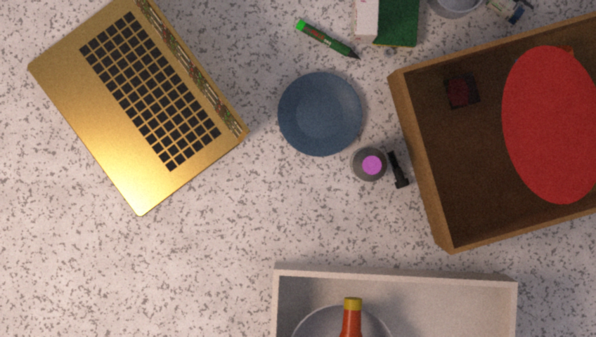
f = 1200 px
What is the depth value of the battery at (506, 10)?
2.03 metres
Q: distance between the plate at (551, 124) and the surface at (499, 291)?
0.35 metres
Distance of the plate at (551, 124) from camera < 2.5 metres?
Yep
